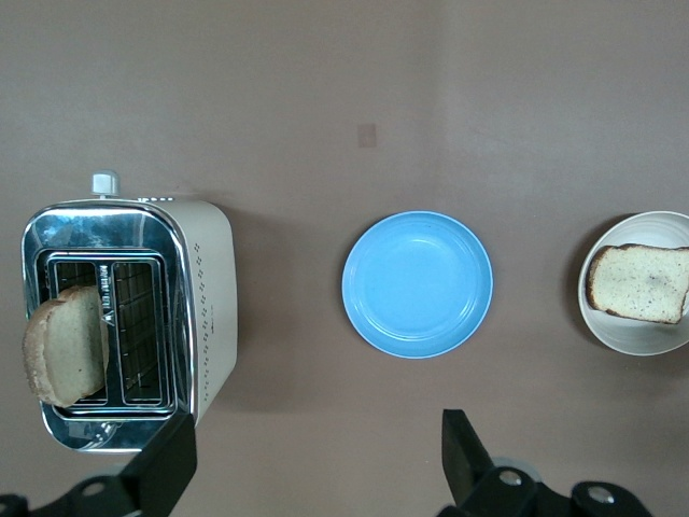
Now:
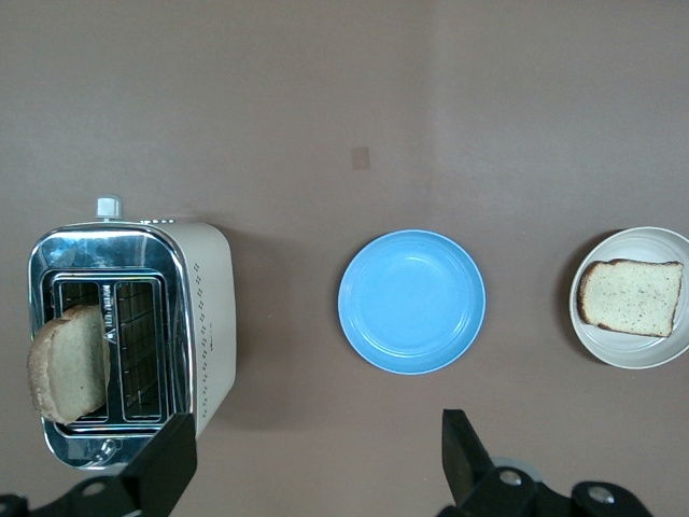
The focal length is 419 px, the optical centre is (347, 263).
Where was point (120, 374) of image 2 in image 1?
[118, 356]
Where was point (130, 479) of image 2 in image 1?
on the gripper
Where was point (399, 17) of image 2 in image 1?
out of view
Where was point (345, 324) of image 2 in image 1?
[348, 307]
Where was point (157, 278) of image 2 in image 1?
[156, 258]
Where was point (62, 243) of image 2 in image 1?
[57, 221]
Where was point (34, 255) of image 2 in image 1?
[28, 233]
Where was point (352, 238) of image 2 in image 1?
[357, 219]
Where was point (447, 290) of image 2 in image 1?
[453, 273]
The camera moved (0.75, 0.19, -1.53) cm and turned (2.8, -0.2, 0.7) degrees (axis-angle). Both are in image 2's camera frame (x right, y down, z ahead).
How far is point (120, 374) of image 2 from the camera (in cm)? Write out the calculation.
In image 1: (118, 356)
Lens distortion: small
Corrected for the turn = (118, 356) rotated by (-2.8, 0.2, -0.7) degrees = (118, 380)
Shift in y = 380 - 374 = 6 px, too small to triangulate
Estimated depth ~ 40.3 cm
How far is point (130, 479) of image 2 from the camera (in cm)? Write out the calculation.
In image 1: it moves with the camera, so can't triangulate
Estimated depth ~ 11.2 cm
